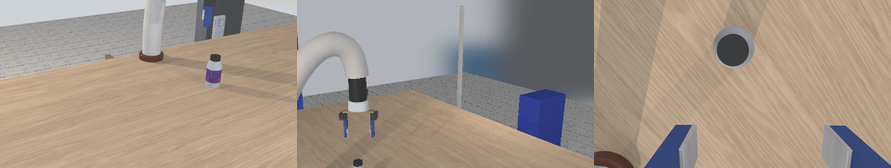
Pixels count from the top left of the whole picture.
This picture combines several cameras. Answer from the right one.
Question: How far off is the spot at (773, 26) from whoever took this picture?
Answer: 0.292 m, roughly.

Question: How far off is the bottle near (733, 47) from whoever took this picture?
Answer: 0.206 m, roughly.

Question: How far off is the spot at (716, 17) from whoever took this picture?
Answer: 0.288 m, roughly.

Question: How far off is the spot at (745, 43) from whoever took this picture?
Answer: 0.205 m, roughly.

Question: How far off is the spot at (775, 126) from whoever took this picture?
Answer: 0.326 m, roughly.

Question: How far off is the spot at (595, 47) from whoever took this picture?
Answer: 0.296 m, roughly.

